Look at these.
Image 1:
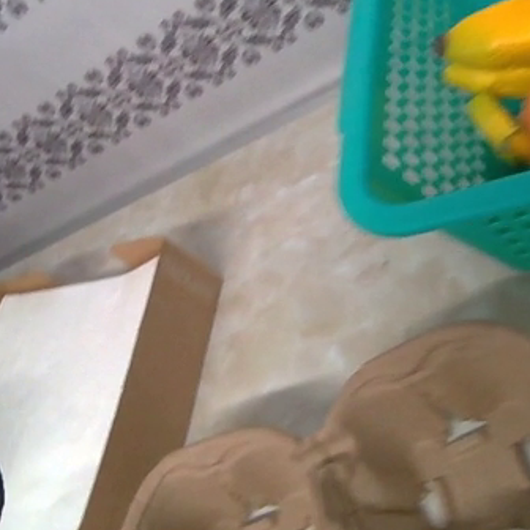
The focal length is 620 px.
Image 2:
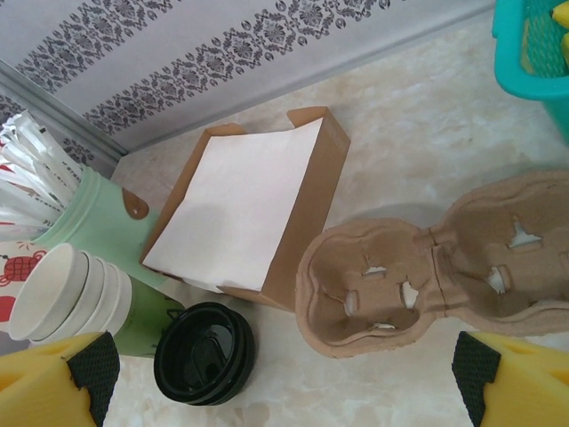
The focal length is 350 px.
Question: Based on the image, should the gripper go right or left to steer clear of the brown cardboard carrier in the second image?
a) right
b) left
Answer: b

